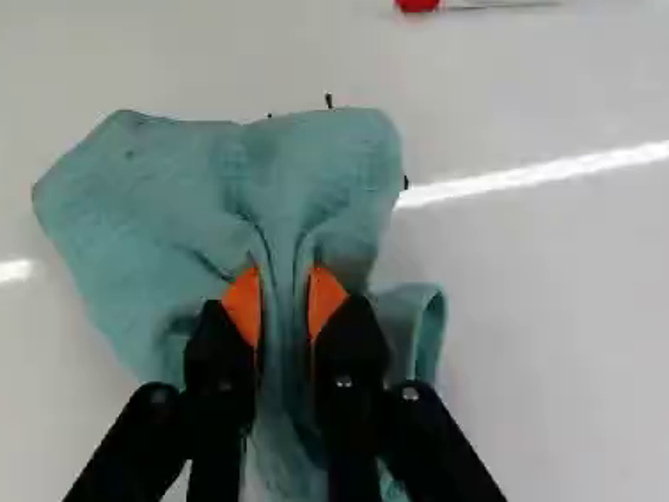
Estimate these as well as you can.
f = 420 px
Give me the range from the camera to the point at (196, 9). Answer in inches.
Approximately 11.1 inches.

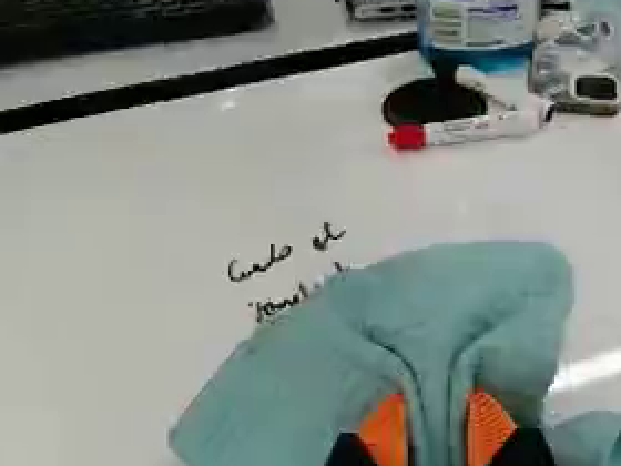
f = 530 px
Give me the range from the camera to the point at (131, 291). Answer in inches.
Approximately 14.9 inches.

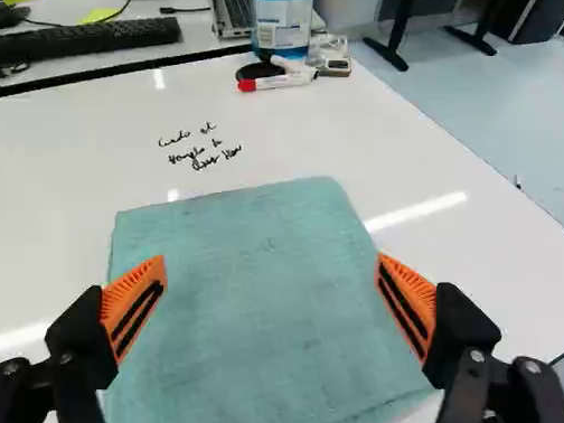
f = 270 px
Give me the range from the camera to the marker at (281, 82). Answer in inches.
Approximately 17.1 inches.

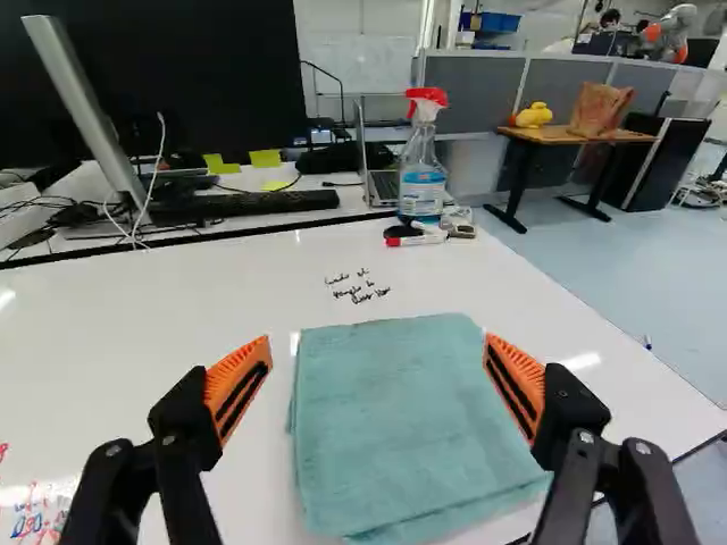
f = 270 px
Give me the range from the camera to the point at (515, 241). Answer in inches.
Approximately 84.9 inches.

